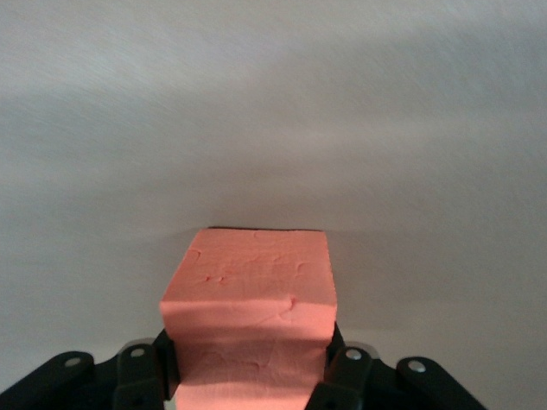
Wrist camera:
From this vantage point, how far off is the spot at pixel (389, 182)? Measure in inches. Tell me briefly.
The z-distance from the camera to the spot at pixel (389, 182) is 6.0 inches.

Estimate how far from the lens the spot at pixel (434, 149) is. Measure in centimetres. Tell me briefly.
The spot at pixel (434, 149) appears at a camera distance of 14.6 centimetres.

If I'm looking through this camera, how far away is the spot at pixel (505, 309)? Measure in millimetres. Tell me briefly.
Seen from the camera, the spot at pixel (505, 309) lies at a depth of 173 millimetres.

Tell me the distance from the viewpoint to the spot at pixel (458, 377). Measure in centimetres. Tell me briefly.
The distance between the lens and the spot at pixel (458, 377) is 19.2 centimetres.

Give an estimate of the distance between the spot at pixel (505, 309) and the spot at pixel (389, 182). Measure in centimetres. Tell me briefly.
From the spot at pixel (505, 309) to the spot at pixel (389, 182) it is 9.7 centimetres.

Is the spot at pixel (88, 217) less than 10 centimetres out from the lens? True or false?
false

